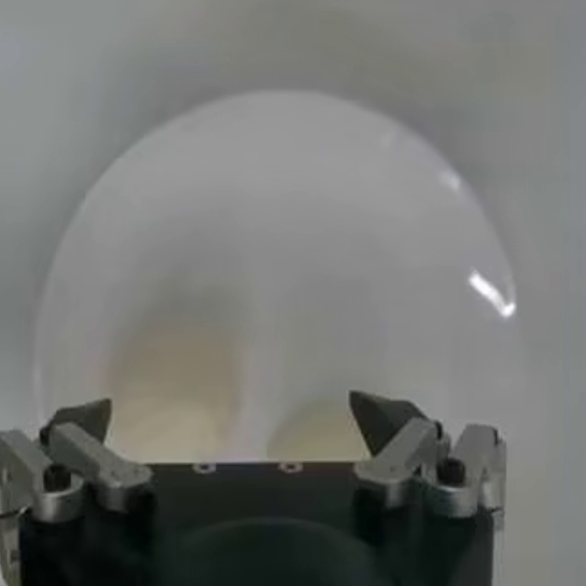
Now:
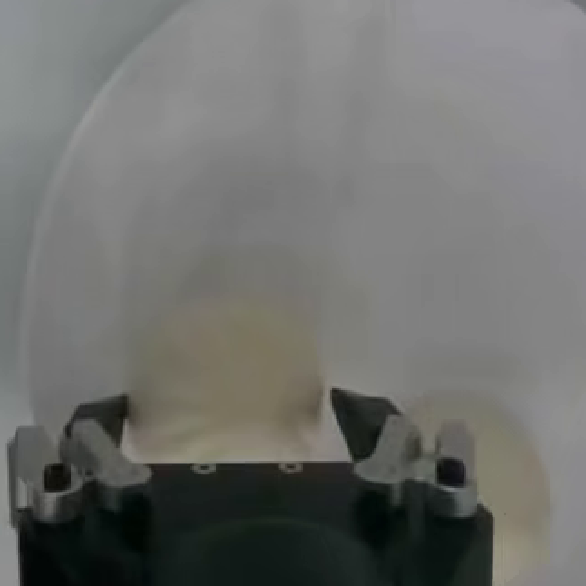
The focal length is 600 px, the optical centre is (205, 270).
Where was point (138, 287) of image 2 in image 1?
[117, 315]
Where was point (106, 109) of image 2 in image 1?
[102, 194]
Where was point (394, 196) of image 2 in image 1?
[297, 260]
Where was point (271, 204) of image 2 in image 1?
[211, 262]
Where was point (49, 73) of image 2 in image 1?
[63, 166]
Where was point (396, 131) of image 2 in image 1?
[299, 215]
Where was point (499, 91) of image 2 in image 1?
[370, 191]
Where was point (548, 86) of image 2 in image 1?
[403, 189]
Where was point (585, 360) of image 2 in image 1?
[429, 380]
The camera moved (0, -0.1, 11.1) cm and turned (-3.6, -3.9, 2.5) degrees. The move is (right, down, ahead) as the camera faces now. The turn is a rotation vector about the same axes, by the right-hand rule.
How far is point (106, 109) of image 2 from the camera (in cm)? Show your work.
In image 1: (102, 194)
Lens distortion: small
Corrected for the turn = (102, 194) rotated by (3.6, 3.9, -2.5) degrees = (139, 160)
Shift in y = 160 - 109 = 51 px
Pixels from centre = 160 - 270 = -110 px
Depth = (focal length * move down - pixels from centre * move ahead) / shift = (600 * (-0.1) - (-110) * 11.1) / 51 = (-60 - (-1221)) / 51 = 1161 / 51 = 22.8 cm
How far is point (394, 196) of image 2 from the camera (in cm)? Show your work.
In image 1: (297, 260)
Lens distortion: small
Corrected for the turn = (297, 260) rotated by (3.6, 3.9, -2.5) degrees = (338, 217)
Shift in x = 338 - 394 = -56 px
Pixels from centre = 338 - 205 = 133 px
Depth = (focal length * move right - pixels from centre * move ahead) / shift = (600 * 0 - 133 * 11.1) / (-56) = (0 - 1476.3) / (-56) = -1476.3 / (-56) = 26.4 cm
